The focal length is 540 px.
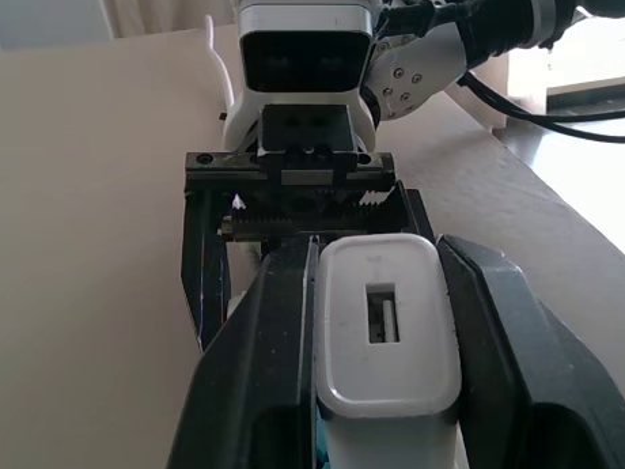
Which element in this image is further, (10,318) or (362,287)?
(10,318)

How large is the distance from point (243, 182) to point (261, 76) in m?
0.04

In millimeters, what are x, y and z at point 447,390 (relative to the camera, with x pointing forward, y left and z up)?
(75, -19, -22)

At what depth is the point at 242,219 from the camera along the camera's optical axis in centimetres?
21.5

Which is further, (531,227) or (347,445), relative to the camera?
(531,227)

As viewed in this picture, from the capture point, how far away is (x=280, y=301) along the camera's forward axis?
0.08 meters

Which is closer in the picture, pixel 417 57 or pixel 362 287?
pixel 362 287

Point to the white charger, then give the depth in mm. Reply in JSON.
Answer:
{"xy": [389, 377], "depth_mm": 77}

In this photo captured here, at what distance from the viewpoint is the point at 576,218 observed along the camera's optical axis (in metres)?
0.26

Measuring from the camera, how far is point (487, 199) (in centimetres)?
28.1

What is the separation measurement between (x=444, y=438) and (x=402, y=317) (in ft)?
0.06

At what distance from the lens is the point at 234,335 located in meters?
0.07

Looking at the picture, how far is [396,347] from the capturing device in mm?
80

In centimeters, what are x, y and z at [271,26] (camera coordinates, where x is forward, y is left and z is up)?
(15.9, 1.2, 6.3)

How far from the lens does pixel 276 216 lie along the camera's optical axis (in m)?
0.22

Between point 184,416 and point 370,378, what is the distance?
0.03 m

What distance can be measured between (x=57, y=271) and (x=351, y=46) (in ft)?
0.61

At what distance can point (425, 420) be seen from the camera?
0.244 ft
